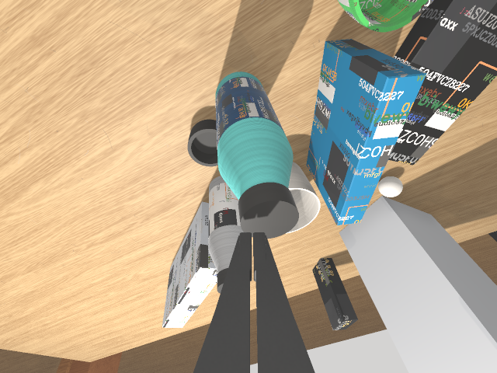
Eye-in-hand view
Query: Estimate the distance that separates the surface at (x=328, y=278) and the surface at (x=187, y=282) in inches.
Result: 11.2 in.
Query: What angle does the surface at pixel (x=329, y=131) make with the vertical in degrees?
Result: 0 deg.
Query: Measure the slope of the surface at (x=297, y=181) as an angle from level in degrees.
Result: 88 deg.
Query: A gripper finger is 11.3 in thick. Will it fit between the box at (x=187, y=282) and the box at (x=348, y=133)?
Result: No.
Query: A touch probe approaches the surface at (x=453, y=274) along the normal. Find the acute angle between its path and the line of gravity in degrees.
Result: 90 deg.
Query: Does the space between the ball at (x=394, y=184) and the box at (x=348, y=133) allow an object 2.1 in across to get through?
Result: Yes.
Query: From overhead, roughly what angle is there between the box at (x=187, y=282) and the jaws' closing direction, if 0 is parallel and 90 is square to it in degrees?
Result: 63 deg.
